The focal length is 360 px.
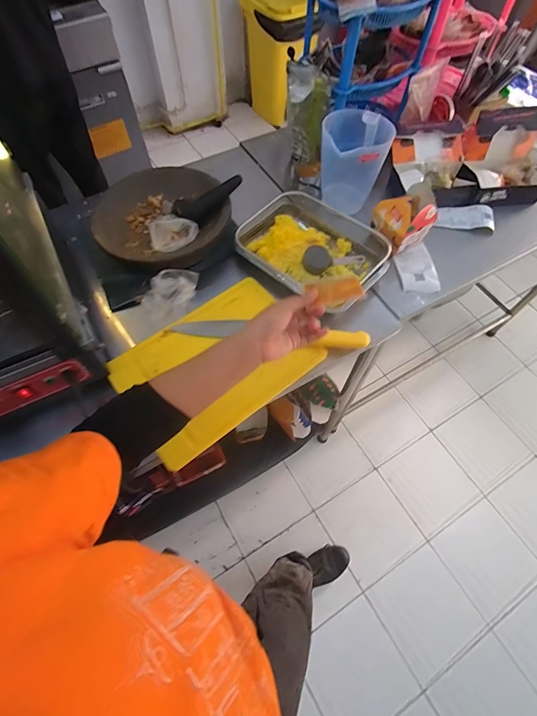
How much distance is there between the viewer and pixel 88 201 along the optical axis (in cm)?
91.7

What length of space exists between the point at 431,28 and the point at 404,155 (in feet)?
0.917

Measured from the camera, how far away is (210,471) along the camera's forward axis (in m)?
1.288

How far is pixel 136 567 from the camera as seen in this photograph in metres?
0.263

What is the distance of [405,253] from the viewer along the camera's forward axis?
82.4cm

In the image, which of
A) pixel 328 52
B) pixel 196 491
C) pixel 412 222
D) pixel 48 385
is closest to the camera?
pixel 48 385

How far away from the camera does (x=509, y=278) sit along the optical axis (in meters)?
1.489

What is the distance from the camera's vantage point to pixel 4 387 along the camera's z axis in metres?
0.545

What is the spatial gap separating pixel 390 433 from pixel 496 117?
1152 millimetres

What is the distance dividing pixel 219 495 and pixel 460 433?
3.514 feet

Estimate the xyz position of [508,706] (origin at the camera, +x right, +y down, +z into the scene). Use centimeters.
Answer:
(81.5, 118.3, 120.5)

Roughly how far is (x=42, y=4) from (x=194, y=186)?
1.103 metres

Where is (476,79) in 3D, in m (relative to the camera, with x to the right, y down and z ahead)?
(0.556, -0.741, 0.948)

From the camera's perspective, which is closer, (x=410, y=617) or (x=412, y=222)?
(x=412, y=222)

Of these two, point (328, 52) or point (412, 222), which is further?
point (328, 52)

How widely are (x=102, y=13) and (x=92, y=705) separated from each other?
79.75 inches

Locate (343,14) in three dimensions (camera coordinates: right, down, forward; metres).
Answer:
(0.152, -0.694, 0.719)

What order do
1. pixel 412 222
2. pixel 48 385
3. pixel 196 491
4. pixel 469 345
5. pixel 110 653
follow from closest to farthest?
pixel 110 653
pixel 48 385
pixel 412 222
pixel 196 491
pixel 469 345

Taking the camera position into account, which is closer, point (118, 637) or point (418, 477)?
point (118, 637)

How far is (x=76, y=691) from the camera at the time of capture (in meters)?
0.186

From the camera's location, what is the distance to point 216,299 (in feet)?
2.417

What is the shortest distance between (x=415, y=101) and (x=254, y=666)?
1.167 metres

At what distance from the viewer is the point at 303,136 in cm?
87.3
